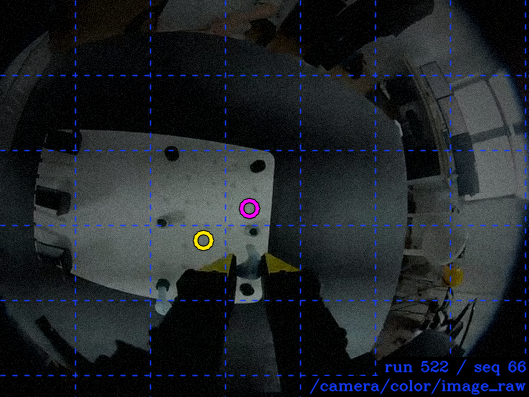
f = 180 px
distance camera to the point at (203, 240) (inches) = 5.9
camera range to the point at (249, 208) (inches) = 6.6
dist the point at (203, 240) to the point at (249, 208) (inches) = 2.1
